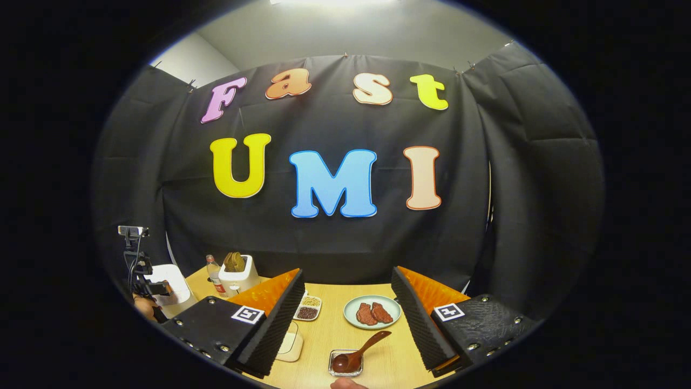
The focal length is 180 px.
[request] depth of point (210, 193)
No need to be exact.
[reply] about 652mm
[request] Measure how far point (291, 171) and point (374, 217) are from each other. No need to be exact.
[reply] about 410mm
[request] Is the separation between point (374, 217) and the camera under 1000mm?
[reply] yes
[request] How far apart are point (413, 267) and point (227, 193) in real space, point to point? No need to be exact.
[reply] about 961mm
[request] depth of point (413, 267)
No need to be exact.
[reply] about 706mm
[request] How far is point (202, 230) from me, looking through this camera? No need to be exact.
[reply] about 641mm
